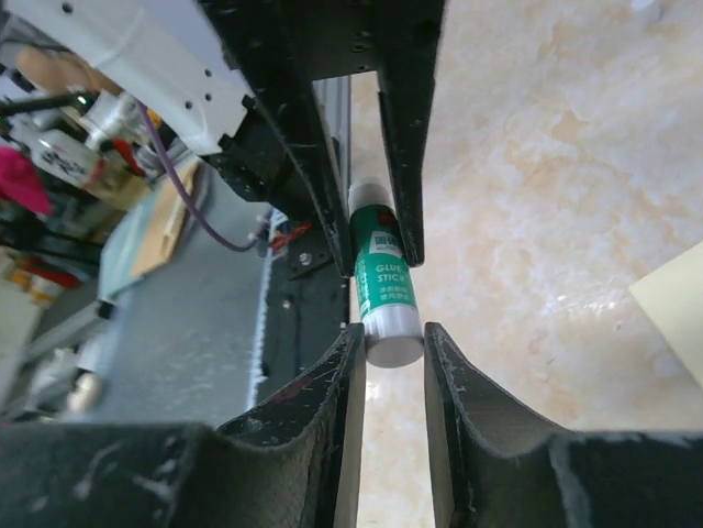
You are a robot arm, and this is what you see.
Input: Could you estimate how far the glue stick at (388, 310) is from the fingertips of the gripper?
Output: 8 millimetres
